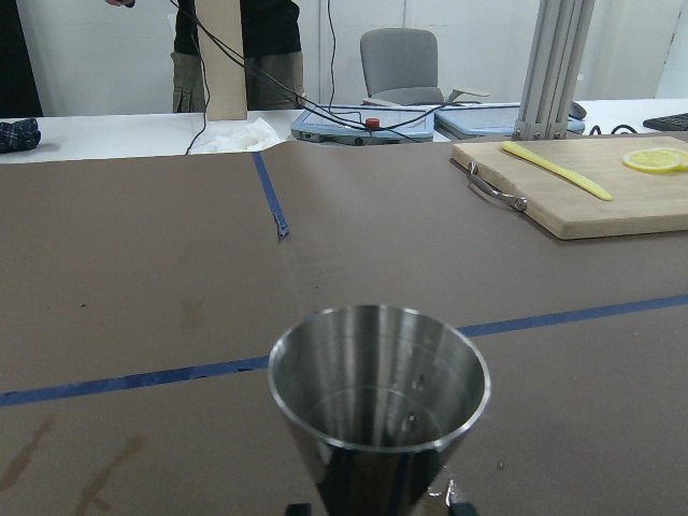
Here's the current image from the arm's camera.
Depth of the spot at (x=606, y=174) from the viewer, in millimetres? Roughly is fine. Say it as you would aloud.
Five hundred thirty-four millimetres.
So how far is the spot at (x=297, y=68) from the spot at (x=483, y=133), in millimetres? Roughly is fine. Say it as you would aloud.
Seven hundred forty-eight millimetres.
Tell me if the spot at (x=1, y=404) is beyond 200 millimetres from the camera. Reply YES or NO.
YES.
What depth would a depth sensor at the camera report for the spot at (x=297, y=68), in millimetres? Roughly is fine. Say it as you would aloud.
One thousand five hundred fifty-one millimetres.
